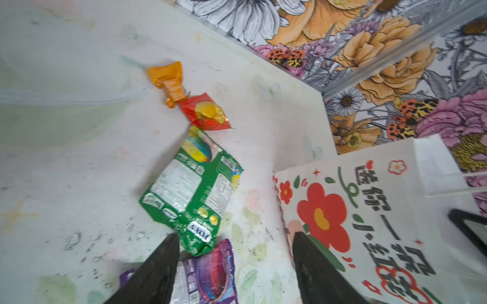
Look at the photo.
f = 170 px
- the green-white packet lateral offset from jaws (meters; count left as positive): +0.080
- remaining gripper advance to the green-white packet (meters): 0.140
